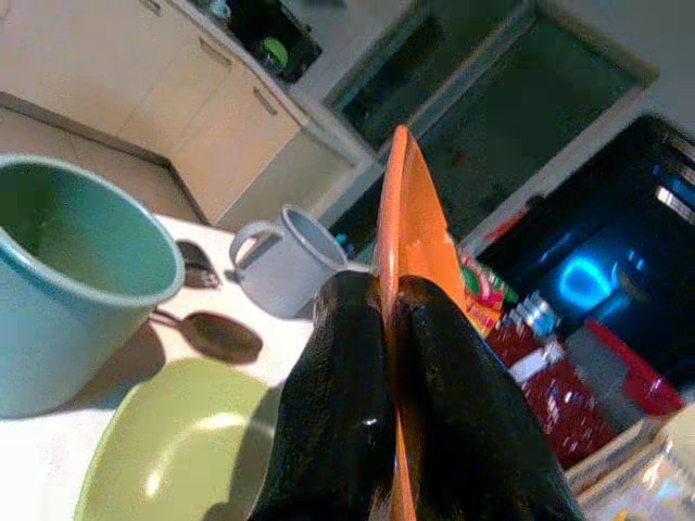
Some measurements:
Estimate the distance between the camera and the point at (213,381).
The camera is 0.264 meters from the point at (213,381).

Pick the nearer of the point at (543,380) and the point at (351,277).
The closer one is the point at (351,277).

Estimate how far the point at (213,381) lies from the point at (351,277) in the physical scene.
Around 0.206 meters, point to point.

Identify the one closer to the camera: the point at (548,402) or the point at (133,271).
The point at (133,271) is closest.

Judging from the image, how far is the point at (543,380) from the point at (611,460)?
My estimate is 0.088 meters.

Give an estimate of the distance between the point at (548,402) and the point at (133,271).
The distance is about 0.383 meters.

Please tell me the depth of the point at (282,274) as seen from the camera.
Close to 0.396 meters.

